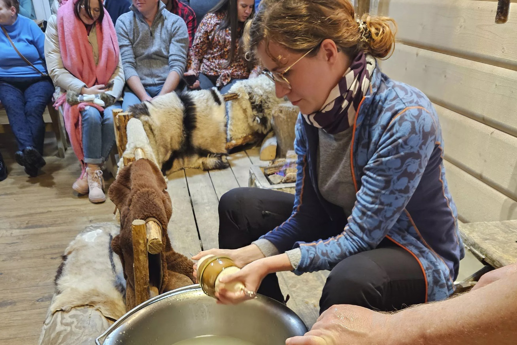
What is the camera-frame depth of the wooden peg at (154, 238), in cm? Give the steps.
Edge pixels: (153, 218), (154, 254)
Actual span parallel to the image plane: about 10.9 cm
Apparent span = sqrt((154 - 153)^2 + (254 - 218)^2) = 36 px
Focal length: about 420 px
Depth = focal length * actual span / apparent span = 420 * 10.9 / 36 = 127.2 cm
